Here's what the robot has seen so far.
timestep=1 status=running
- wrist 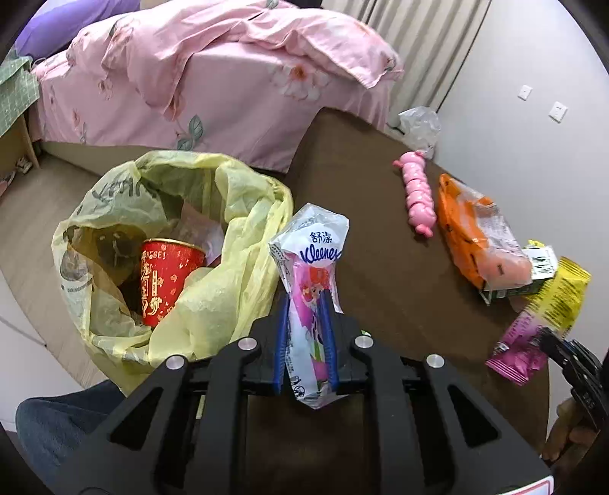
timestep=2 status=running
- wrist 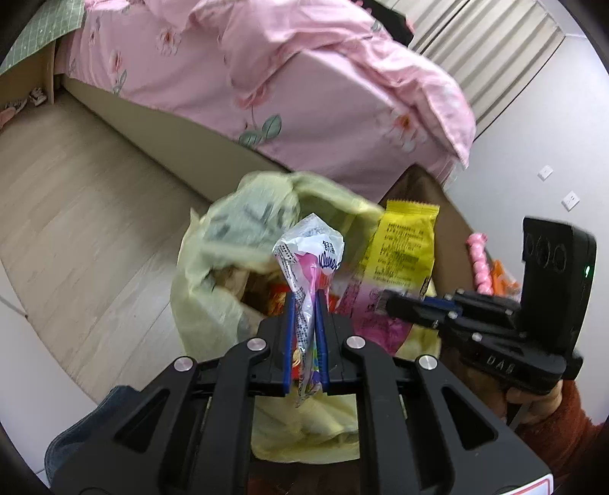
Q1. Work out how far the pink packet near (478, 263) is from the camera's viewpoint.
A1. 29.3 centimeters

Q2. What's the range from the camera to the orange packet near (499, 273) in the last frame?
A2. 29.1 centimeters

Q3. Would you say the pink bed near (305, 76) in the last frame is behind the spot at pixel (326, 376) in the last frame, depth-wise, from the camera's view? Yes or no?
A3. yes

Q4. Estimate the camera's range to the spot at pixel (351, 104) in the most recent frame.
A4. 37.7 centimeters

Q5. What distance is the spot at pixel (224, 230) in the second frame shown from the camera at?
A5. 13.9 centimeters

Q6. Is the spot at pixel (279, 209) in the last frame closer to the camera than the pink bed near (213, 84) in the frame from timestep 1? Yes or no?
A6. yes

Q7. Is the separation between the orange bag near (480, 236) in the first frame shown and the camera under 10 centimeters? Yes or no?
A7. no

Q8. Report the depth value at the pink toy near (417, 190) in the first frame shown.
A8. 24.6 centimeters

